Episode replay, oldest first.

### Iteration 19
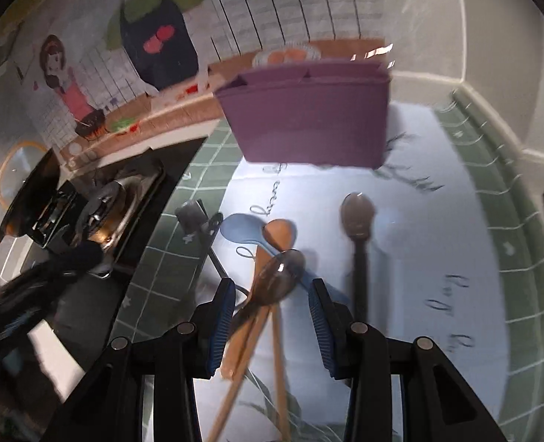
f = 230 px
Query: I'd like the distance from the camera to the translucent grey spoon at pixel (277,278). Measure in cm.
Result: The depth is 18.3 centimeters.
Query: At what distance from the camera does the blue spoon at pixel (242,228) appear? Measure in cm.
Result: The camera is 23.0 centimeters from the blue spoon at pixel (242,228).

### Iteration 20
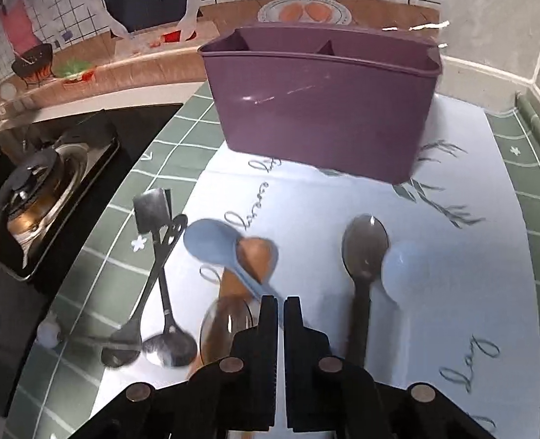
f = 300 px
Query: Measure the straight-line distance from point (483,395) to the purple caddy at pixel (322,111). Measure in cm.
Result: My estimate is 22.6 centimeters.

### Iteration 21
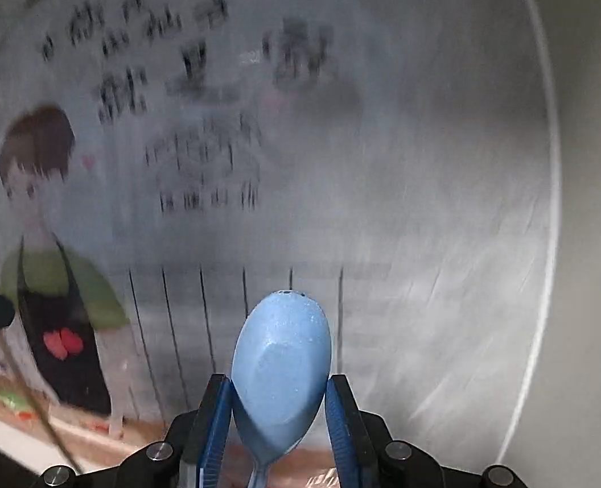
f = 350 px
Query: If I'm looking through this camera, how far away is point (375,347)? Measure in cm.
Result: I'd estimate 28.5 centimeters.
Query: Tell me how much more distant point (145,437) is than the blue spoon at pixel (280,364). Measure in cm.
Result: The gap is 25.7 centimeters.
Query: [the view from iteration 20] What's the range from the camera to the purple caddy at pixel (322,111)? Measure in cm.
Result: Estimated at 21.2 centimeters.
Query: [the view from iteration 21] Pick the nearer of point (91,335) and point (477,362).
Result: Should be point (477,362).

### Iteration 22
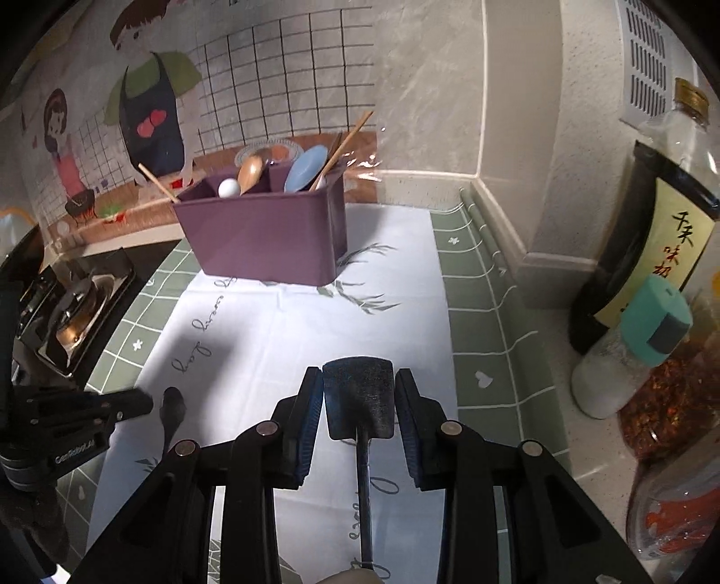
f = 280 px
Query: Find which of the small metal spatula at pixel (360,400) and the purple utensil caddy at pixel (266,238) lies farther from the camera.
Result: The purple utensil caddy sits farther back.
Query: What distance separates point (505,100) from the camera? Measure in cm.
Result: Looks like 21.0 centimeters.
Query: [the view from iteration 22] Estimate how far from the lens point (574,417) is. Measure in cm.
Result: About 15.9 centimeters from the camera.
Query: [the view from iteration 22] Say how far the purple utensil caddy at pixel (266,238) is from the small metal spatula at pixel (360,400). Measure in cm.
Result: Roughly 19.0 centimeters in a straight line.
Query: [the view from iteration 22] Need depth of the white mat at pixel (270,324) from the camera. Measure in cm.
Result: Depth: 24.9 centimeters.
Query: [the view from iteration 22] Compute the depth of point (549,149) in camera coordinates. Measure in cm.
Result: Roughly 15.4 centimeters.
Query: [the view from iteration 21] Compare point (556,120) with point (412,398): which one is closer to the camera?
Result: Point (556,120) is closer.
